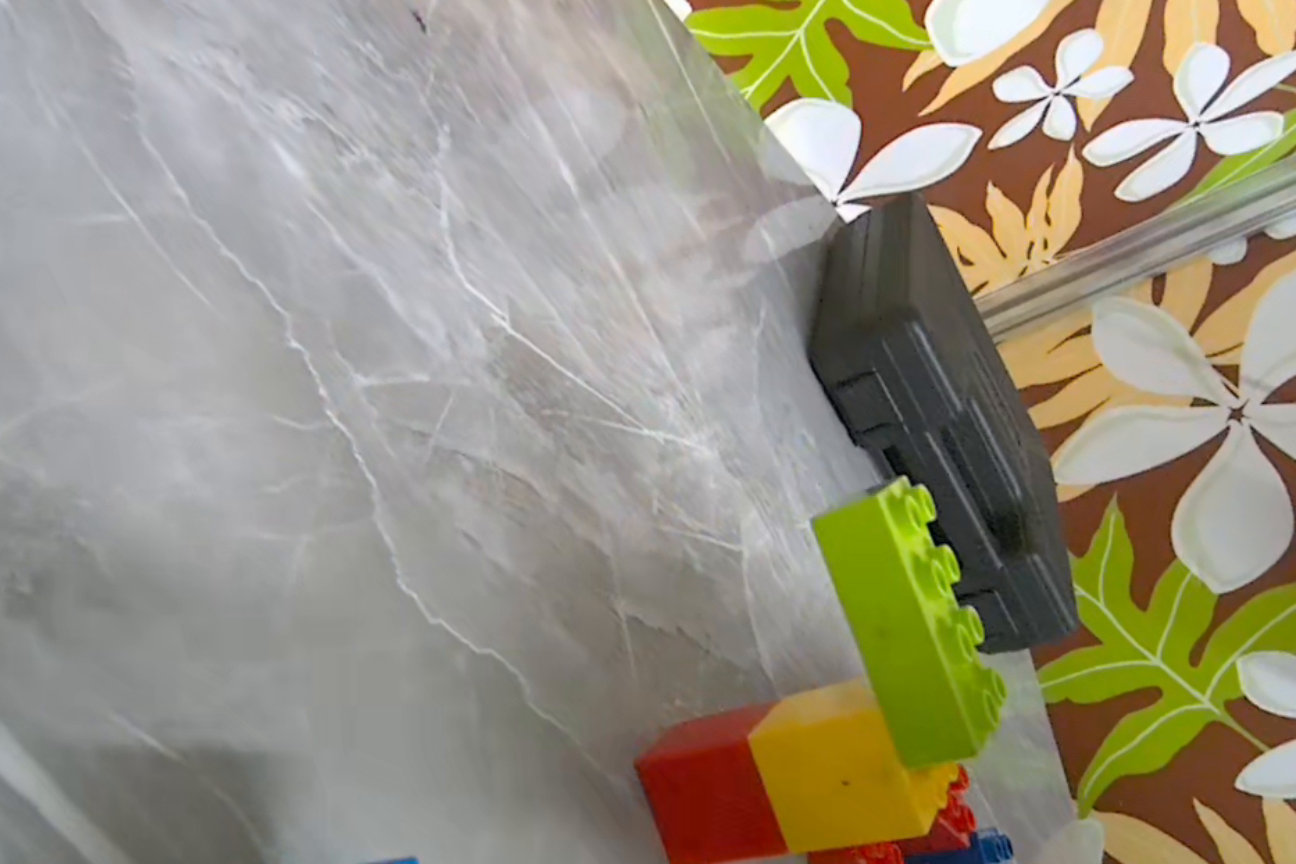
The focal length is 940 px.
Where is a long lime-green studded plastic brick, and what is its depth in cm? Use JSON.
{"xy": [938, 689], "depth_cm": 22.9}
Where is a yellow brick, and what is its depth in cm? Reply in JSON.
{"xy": [845, 793], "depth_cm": 24.6}
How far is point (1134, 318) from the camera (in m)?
0.815
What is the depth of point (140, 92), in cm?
21.7
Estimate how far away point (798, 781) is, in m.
0.253
